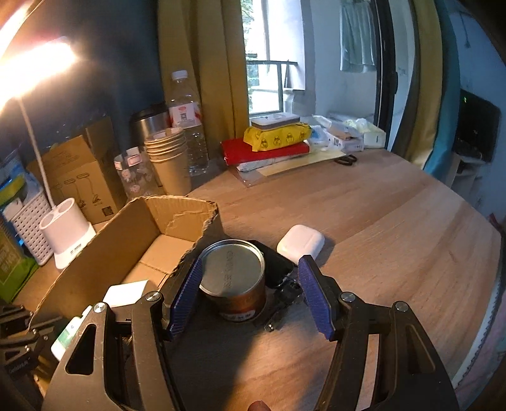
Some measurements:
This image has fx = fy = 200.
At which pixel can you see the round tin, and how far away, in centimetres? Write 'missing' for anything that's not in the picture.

(234, 281), 13.5 centimeters

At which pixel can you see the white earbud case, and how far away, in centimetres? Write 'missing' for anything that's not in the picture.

(300, 242), 20.9 centimeters

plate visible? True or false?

False

